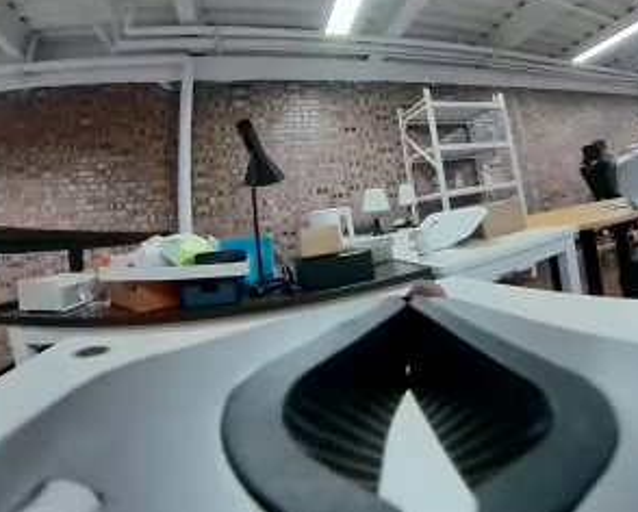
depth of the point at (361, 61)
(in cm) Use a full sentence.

The point at (361, 61) lies at roughly 303.4 centimeters from the camera.

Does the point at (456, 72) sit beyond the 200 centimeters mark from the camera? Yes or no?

yes

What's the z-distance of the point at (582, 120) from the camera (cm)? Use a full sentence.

From the viewpoint of this photo, the point at (582, 120) is 367.3 centimeters away.

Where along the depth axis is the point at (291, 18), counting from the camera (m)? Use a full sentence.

In camera coordinates, the point at (291, 18) has a depth of 2.686 meters.

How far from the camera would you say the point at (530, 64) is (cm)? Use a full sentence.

Looking through the camera, the point at (530, 64) is about 310.0 centimeters away.

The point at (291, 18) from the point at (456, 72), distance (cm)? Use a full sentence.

The vector from the point at (291, 18) to the point at (456, 72) has a length of 206.3 centimeters.

